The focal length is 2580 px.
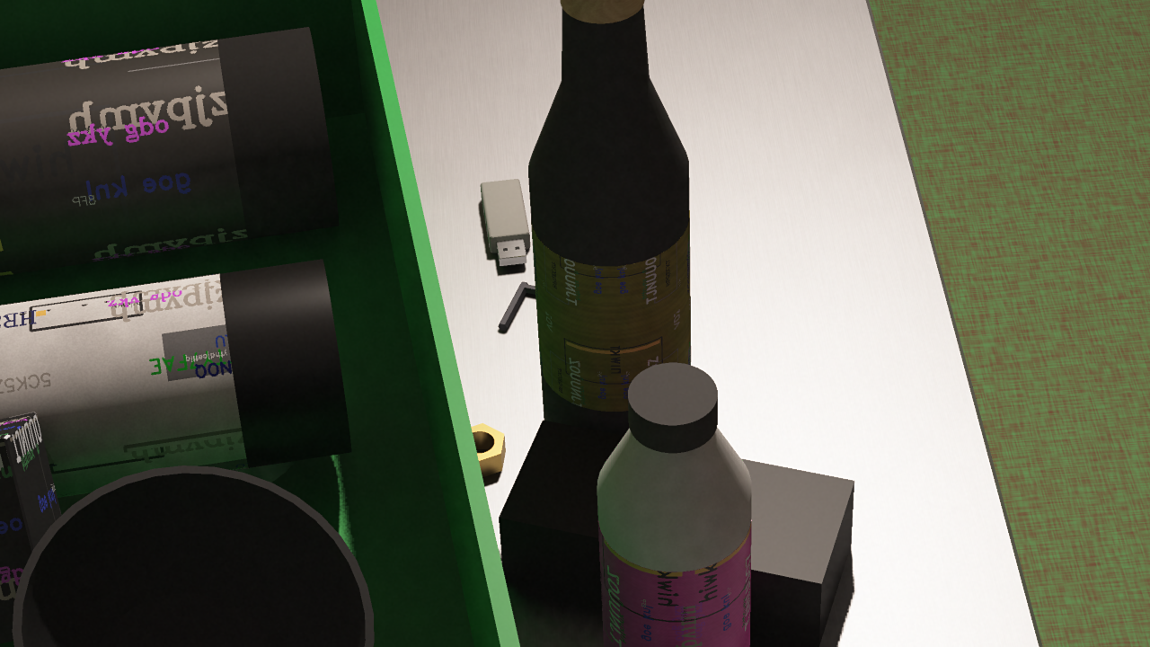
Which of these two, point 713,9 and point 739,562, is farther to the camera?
point 713,9

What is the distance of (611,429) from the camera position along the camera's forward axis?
1.008 metres

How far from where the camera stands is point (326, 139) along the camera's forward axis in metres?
1.087

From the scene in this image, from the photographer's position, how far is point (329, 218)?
3.655 ft

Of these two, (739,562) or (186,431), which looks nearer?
(739,562)

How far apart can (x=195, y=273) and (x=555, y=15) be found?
0.245 m

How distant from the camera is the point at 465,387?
1072 mm

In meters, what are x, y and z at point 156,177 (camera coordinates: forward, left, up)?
(1.080, 0.175, 0.061)

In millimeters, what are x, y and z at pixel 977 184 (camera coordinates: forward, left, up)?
(2189, -342, 118)

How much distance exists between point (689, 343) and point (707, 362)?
0.232ft

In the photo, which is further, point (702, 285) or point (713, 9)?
point (713, 9)

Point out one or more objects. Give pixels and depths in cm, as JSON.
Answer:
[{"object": "plug", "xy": [506, 220], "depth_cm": 113.6}]

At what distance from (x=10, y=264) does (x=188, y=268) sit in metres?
0.078

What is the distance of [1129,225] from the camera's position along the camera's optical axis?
7.030 feet

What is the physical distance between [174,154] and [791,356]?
27.2cm

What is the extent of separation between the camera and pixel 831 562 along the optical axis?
0.953m

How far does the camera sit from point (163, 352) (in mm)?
958

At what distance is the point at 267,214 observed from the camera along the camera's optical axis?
3.613ft
